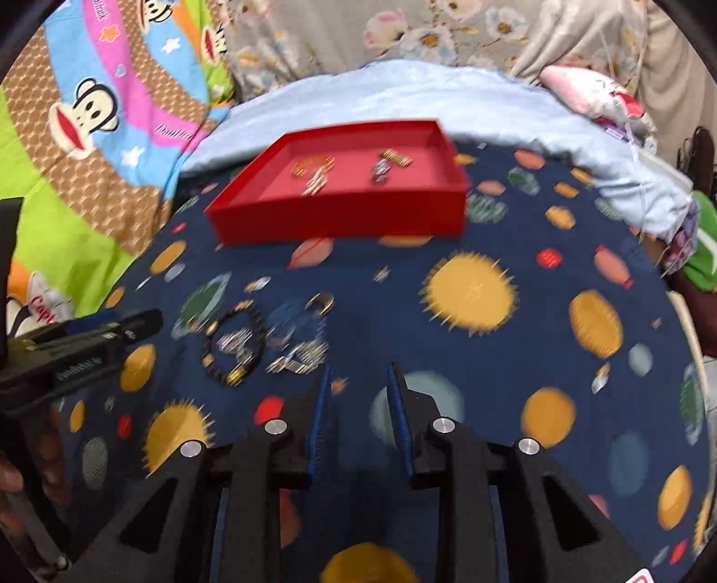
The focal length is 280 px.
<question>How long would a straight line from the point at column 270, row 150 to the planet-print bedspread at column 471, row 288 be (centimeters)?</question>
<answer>32.9 centimeters</answer>
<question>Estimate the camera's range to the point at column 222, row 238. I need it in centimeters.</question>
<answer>26.8 centimeters</answer>
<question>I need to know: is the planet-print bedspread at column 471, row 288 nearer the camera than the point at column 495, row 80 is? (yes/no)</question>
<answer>yes</answer>
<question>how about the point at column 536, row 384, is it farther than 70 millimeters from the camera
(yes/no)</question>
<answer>yes</answer>
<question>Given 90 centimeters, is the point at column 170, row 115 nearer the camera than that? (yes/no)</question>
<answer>yes</answer>
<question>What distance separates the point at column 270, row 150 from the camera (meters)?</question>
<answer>0.356 meters</answer>
